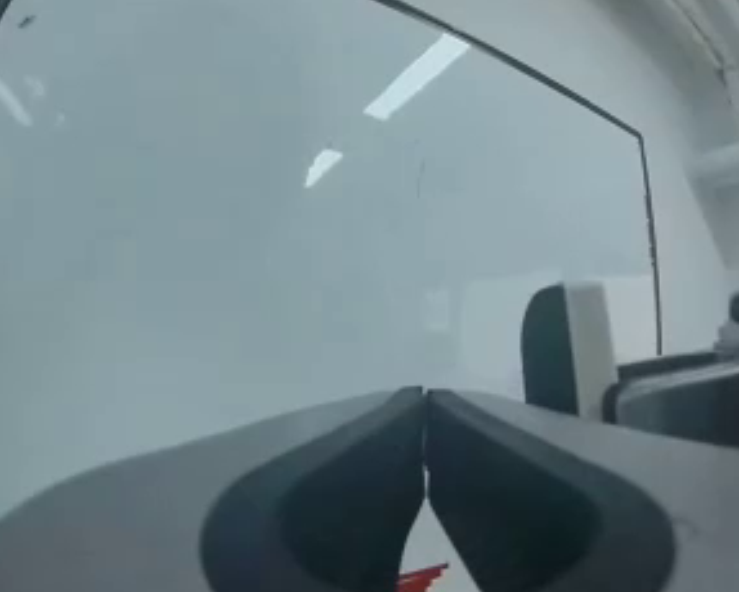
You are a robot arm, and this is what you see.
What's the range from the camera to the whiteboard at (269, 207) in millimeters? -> about 424mm
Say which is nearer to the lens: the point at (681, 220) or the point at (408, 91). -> the point at (408, 91)
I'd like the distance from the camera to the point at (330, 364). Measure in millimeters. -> about 449mm
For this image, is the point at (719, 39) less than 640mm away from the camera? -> no
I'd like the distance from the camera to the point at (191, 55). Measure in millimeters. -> about 383mm
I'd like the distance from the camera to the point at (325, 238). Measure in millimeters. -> about 450mm
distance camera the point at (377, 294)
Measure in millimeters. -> about 476mm
